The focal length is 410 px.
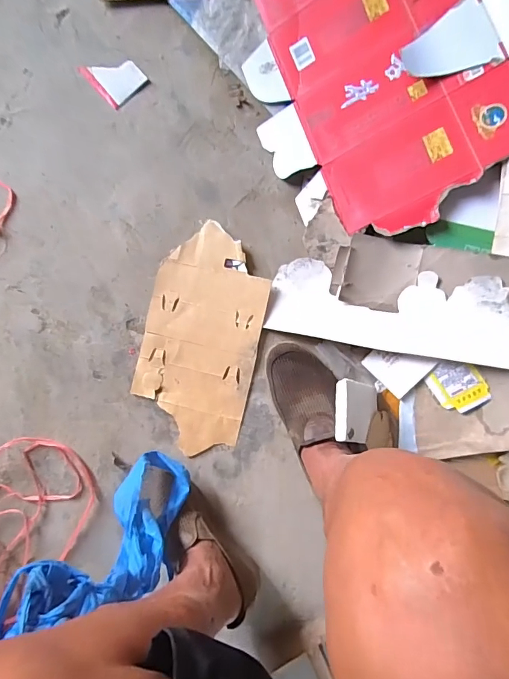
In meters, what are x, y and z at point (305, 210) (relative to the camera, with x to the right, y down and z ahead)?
(0.085, -0.216, 0.685)

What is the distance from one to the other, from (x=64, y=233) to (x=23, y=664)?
644 millimetres

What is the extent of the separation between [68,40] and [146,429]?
724 mm

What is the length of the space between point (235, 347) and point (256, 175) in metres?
0.30

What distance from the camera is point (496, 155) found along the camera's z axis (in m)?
0.57

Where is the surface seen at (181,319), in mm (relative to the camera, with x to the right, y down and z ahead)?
(-122, -33, 687)

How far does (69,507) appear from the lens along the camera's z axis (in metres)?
0.69

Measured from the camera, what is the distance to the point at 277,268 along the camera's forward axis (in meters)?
0.68

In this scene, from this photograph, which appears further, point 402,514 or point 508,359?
point 508,359

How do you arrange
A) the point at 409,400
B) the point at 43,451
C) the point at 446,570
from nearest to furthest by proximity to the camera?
the point at 446,570 → the point at 409,400 → the point at 43,451

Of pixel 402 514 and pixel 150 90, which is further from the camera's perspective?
pixel 150 90

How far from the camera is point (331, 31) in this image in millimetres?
669

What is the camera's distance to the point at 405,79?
0.62 m

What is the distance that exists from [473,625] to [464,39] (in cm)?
73.4

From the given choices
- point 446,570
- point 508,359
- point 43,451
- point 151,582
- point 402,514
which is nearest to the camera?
point 446,570

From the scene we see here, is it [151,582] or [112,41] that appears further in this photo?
[112,41]

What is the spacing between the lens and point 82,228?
706 mm

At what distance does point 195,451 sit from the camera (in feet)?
2.20

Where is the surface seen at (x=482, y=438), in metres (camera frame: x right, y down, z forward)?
(0.332, 0.144, 0.597)

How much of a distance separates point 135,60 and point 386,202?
1.699 feet

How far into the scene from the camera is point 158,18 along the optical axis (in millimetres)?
741

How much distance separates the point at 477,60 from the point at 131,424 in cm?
75.7

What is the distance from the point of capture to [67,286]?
2.321ft
